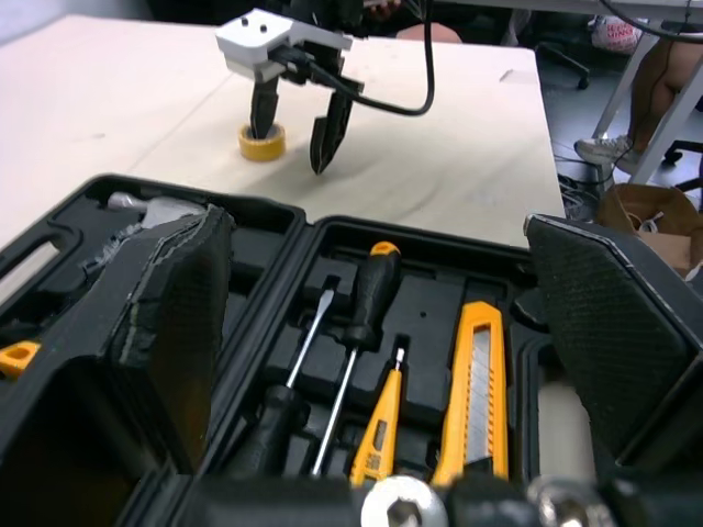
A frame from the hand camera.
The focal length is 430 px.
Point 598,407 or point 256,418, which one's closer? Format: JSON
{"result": "point 598,407"}
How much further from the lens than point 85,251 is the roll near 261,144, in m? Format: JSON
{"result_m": 0.108}
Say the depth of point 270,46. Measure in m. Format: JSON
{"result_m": 0.294}
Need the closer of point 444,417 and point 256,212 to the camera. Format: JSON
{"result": "point 444,417"}
